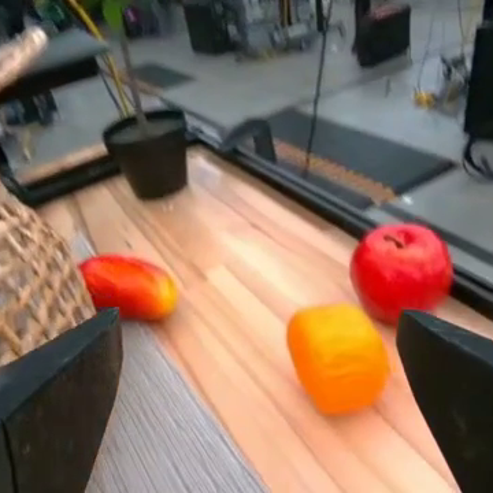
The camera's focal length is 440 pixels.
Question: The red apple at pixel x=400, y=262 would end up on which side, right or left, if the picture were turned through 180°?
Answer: left

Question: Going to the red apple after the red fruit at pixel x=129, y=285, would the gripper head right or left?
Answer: right

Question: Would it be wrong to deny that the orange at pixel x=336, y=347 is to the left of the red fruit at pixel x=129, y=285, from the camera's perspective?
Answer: no

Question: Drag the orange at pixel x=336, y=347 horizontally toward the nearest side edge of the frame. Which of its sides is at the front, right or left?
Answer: right

